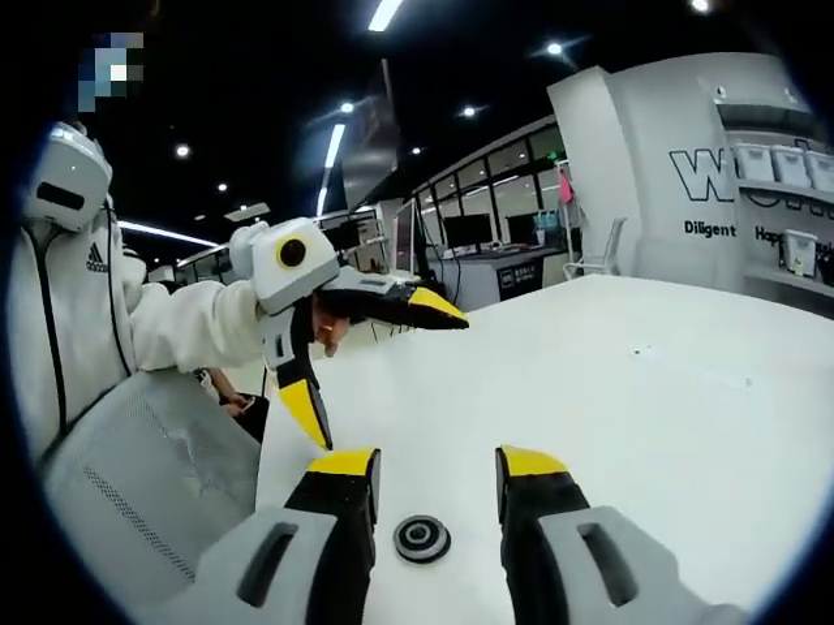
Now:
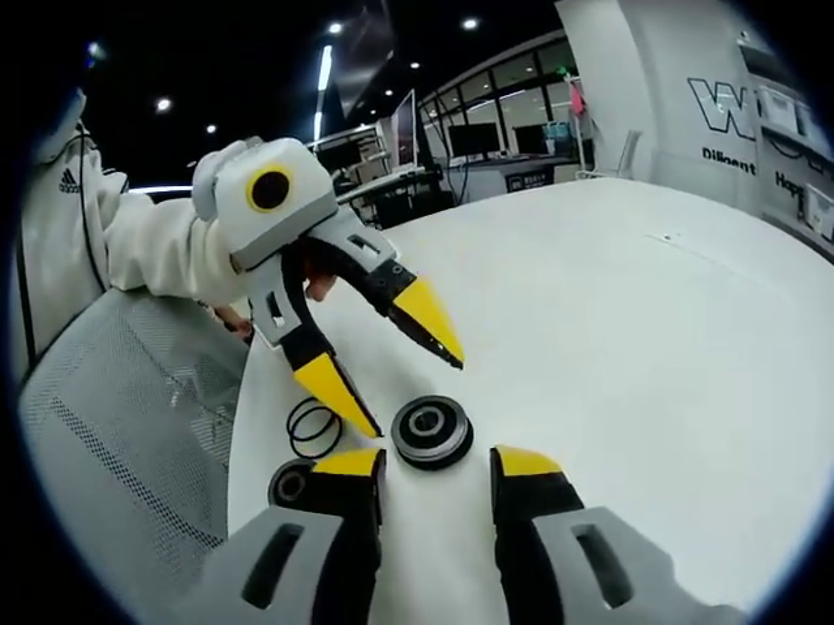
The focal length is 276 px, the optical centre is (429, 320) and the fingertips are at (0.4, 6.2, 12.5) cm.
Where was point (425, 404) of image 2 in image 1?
[417, 521]
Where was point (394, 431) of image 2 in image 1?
[395, 537]
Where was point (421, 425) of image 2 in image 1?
[414, 535]
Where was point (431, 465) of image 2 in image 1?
[420, 560]
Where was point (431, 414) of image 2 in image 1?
[421, 529]
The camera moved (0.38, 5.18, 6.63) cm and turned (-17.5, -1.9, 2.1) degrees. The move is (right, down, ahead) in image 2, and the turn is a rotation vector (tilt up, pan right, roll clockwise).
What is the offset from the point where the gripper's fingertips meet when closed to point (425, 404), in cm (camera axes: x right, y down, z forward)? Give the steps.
Same point in image 1: (417, 521)
Lens distortion: too large to triangulate
Depth by eye ≈ 15.0 cm
Right of the camera = (x − centre x) × depth / focal length = (425 − 429) × 15.0 / 276 = -0.2 cm
Down from the camera = (y − centre y) × depth / focal length = (404 − 320) × 15.0 / 276 = 4.6 cm
Offset = (right, down, depth) − fingertips = (-0.2, 4.6, 15.0) − (0.4, 6.2, 12.5) = (-0.6, -1.6, 2.5) cm
Between the fingers? no
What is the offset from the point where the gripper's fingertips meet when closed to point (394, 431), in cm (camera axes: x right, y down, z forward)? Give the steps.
Same point in image 1: (395, 537)
Lens distortion: too large to triangulate
Depth by eye ≈ 14.2 cm
Right of the camera ≈ -1.9 cm
Down from the camera ≈ 6.1 cm
Offset = (right, down, depth) − fingertips = (-1.9, 6.1, 14.2) − (0.4, 6.2, 12.5) = (-2.3, -0.1, 1.7) cm
Between the fingers? no
